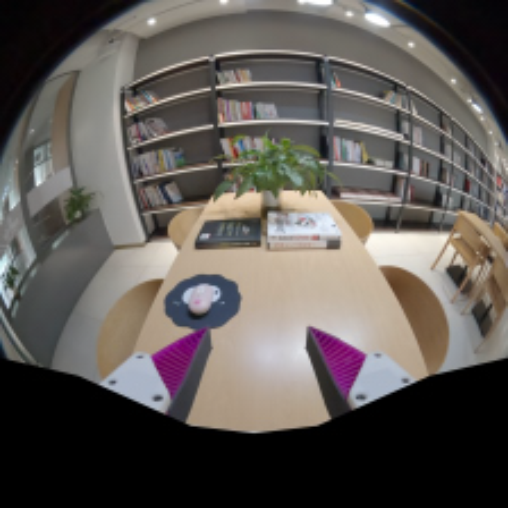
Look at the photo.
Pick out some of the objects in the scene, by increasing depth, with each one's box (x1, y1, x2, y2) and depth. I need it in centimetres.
pink computer mouse: [188, 283, 213, 315]; 47.4 cm
dark round placemat: [166, 274, 240, 329]; 49.9 cm
wooden chair: [98, 279, 163, 379]; 50.4 cm
green potted plant: [213, 134, 338, 215]; 71.3 cm
white book: [268, 211, 342, 243]; 72.6 cm
black book: [195, 218, 261, 249]; 74.5 cm
wooden chair: [331, 200, 374, 243]; 97.7 cm
wooden chair: [168, 209, 202, 249]; 105.4 cm
white book: [166, 181, 184, 202]; 214.3 cm

